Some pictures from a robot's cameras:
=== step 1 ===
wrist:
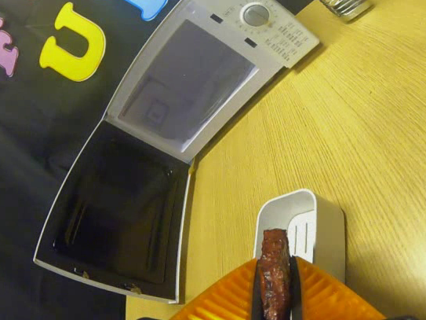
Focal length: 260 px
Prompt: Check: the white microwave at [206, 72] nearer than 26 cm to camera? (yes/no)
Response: No.

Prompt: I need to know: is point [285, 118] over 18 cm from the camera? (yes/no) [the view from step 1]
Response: Yes.

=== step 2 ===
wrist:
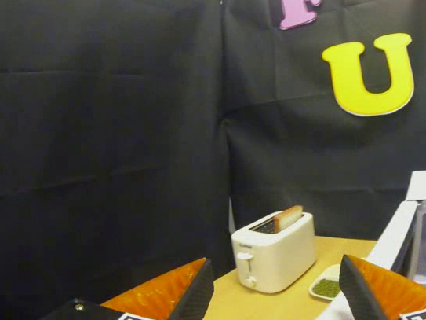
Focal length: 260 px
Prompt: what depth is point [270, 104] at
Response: Approximately 92.0 cm.

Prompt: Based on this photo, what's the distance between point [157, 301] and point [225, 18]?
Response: Approximately 125.9 cm.

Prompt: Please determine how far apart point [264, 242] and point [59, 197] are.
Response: Approximately 57.9 cm.

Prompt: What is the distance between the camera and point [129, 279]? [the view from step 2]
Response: Approximately 73.6 cm.

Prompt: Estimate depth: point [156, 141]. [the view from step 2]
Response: Approximately 84.2 cm.

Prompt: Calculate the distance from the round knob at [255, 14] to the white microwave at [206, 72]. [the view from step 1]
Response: Approximately 13.8 cm.

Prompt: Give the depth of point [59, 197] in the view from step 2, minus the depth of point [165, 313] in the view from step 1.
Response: 26.2 cm.

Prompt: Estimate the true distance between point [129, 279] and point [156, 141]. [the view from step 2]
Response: Approximately 53.1 cm.

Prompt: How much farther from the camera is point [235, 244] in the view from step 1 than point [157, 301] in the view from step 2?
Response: 20.3 cm.

